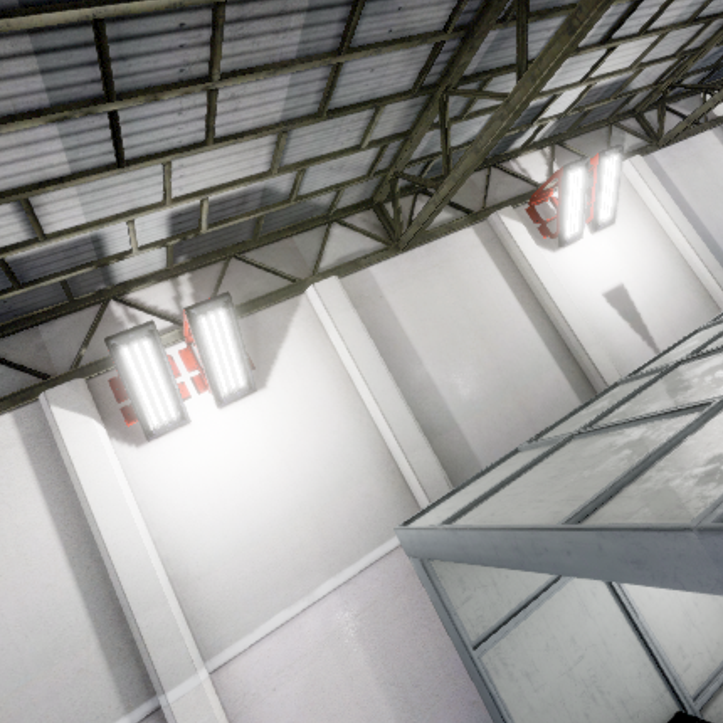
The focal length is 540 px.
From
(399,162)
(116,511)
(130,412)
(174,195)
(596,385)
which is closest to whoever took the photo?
(174,195)

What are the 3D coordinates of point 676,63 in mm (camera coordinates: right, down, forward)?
(6575, -6271, 10836)

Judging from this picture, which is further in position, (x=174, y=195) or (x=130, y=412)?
(x=130, y=412)

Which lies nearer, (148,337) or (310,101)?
(310,101)

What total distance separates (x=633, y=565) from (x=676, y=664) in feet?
15.3

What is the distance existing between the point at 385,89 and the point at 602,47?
14.3 ft

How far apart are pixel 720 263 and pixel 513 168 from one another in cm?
511

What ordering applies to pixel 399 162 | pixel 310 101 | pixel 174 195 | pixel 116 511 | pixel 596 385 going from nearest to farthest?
pixel 310 101 < pixel 174 195 < pixel 116 511 < pixel 399 162 < pixel 596 385

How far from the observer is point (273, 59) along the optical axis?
4958 mm

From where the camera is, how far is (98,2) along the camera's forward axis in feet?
11.5

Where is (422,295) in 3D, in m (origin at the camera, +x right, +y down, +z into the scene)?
(1.06, -1.20, 9.27)

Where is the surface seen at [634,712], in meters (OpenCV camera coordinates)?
(2.94, 3.73, 6.32)

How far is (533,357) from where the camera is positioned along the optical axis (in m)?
9.60

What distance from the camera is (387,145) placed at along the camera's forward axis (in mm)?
7719

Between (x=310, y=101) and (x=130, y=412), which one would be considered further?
(x=130, y=412)

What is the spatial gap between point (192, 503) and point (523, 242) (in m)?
7.21

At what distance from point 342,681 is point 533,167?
9748mm

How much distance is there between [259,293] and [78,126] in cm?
410

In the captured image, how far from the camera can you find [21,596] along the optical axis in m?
6.47

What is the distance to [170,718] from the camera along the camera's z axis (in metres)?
6.48

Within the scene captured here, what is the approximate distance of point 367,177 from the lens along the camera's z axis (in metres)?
8.45

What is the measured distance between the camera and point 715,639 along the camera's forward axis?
22.6 ft

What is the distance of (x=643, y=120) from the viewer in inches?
488
